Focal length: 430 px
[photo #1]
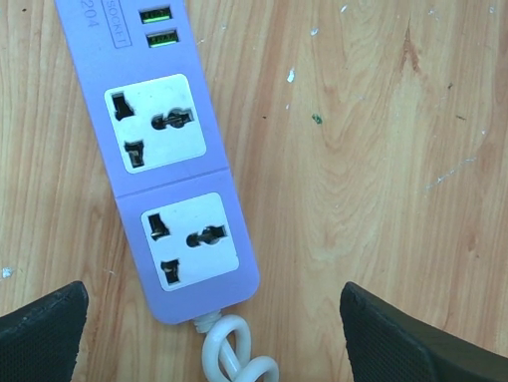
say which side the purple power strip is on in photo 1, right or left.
left
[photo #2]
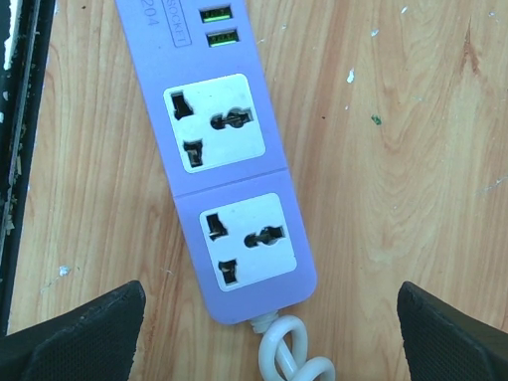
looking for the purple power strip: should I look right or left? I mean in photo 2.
left
